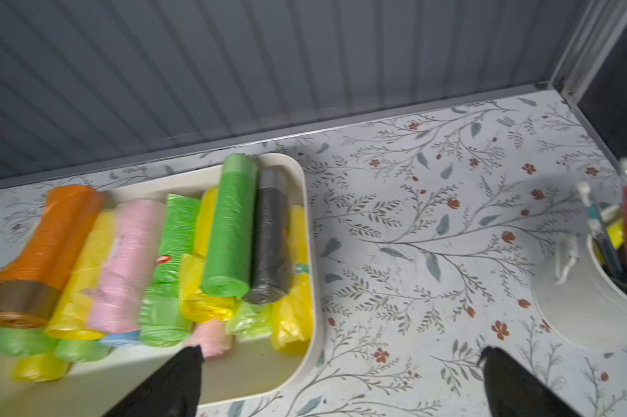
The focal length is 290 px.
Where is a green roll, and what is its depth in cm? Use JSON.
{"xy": [226, 278], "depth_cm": 25.0}
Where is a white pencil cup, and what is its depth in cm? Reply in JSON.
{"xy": [590, 313], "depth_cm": 24.1}
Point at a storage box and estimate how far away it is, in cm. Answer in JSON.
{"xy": [251, 364], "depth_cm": 30.0}
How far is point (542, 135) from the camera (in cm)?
42.7
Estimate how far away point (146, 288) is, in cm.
29.3
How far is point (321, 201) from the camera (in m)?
0.420
